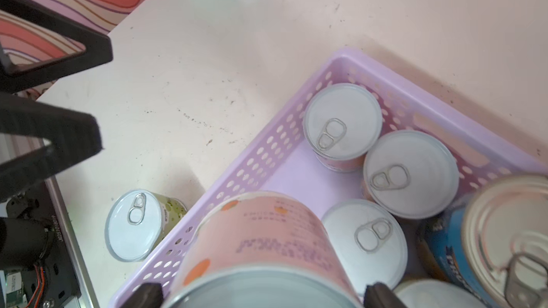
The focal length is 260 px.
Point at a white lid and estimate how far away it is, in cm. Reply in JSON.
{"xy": [410, 162], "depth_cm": 23.6}
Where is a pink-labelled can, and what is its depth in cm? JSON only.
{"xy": [343, 119], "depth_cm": 26.3}
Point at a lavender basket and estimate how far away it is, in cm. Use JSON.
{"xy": [279, 165], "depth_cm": 32.6}
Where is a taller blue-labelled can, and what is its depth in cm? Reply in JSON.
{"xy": [531, 242], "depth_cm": 15.9}
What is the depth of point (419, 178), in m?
0.229
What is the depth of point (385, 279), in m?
0.211
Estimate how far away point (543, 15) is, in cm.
30.6
